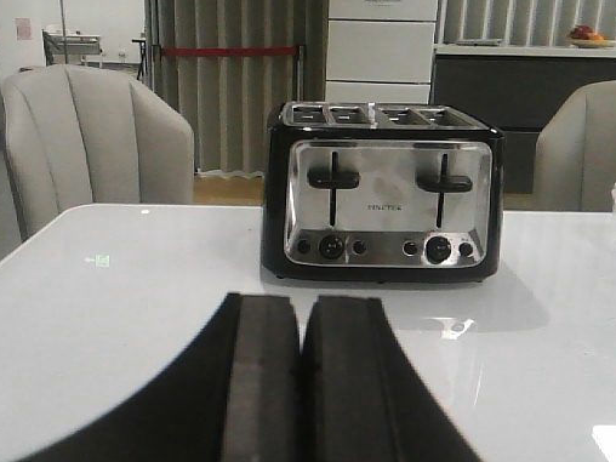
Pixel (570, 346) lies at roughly 0.5 m from the camera.
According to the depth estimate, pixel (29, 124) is 1.4 m from the camera.
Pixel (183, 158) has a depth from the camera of 1.6 m.
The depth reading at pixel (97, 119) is 1.5 m.
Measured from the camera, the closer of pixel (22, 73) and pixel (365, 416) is pixel (365, 416).
